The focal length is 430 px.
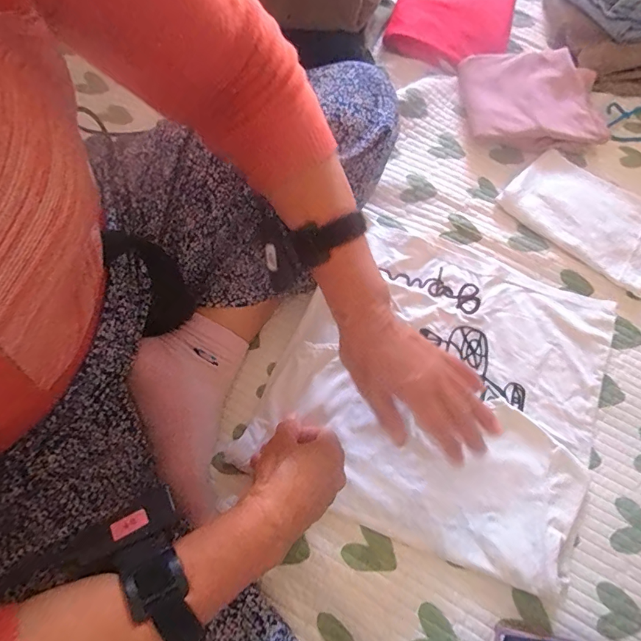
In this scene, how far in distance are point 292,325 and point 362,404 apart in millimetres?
127

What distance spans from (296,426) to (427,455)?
13.8 cm

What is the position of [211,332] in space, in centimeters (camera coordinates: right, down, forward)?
(-11.7, 1.3, 45.7)

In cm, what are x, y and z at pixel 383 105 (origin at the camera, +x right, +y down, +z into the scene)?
(6.9, -23.6, 46.9)

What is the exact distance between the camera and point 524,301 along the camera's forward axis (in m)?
0.516

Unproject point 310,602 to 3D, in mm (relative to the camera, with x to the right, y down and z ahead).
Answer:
(-9, 258, 389)

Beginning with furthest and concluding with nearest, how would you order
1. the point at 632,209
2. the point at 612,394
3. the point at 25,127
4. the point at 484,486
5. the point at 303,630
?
the point at 632,209, the point at 612,394, the point at 484,486, the point at 303,630, the point at 25,127

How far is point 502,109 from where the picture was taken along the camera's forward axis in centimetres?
60.1

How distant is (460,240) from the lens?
0.550 metres

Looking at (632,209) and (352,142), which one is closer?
(352,142)

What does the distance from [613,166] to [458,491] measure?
515mm

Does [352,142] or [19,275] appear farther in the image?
[352,142]

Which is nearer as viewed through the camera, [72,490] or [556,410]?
[72,490]

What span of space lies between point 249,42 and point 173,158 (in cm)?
17.7

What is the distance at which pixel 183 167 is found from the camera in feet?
1.400

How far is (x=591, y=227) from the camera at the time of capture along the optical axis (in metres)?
0.545

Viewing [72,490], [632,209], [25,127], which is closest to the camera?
[25,127]

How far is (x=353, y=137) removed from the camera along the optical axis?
452 millimetres

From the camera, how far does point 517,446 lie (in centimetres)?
44.4

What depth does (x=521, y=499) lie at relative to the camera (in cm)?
42.5

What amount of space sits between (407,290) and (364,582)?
0.309m

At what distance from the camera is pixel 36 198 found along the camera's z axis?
215 mm

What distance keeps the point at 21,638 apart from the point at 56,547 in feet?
0.232
